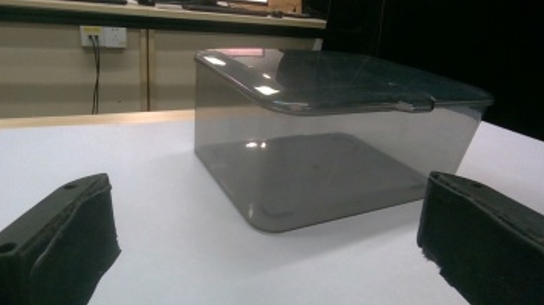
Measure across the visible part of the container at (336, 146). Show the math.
True size ≈ 25.5 cm
Opposite edges: (195, 140), (471, 140)
Size in pixels = 471 - 195 = 276 px
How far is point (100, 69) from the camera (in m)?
1.370
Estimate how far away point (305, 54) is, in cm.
35.8
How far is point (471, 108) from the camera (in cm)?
27.2
